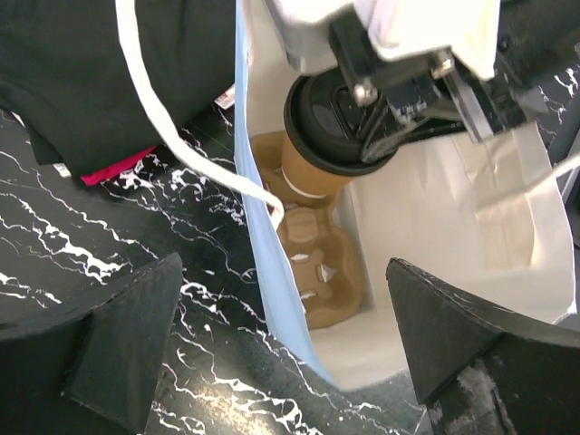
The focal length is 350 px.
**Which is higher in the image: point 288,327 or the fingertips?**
The fingertips are higher in the image.

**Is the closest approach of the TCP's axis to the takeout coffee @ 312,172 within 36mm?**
Nope.

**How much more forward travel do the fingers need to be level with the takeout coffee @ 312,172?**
That'd be 0.116m.

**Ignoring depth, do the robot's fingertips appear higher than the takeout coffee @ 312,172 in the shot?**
Nope.

